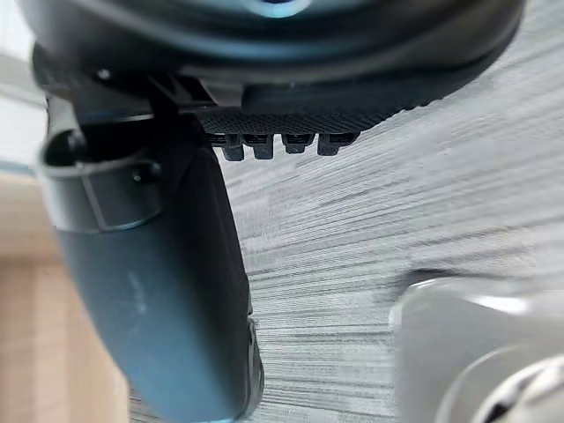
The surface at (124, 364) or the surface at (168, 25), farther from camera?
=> surface at (124, 364)
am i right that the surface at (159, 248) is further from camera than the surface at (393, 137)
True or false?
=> false
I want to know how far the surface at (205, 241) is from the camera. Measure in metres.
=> 0.06
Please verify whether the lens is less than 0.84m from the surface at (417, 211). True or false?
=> true
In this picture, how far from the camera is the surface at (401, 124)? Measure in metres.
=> 0.57
